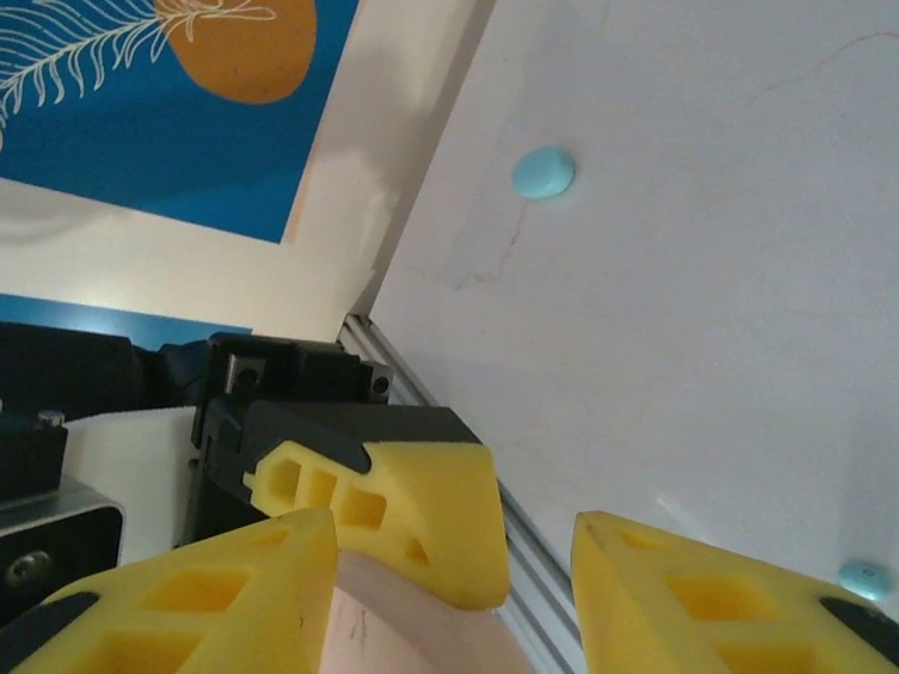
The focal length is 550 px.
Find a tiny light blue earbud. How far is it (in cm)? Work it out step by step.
Pixel: (544, 172)
Opposite edges: (513, 172), (575, 172)
Size in the image = 575 - 513 = 62 px
Real size ~ 5.8 cm
Depth = focal length * real size / size in the image = 550 * 5.8 / 62 = 51.5 cm
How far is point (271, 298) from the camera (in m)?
0.73
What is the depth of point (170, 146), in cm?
58.5
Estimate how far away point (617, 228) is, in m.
0.45
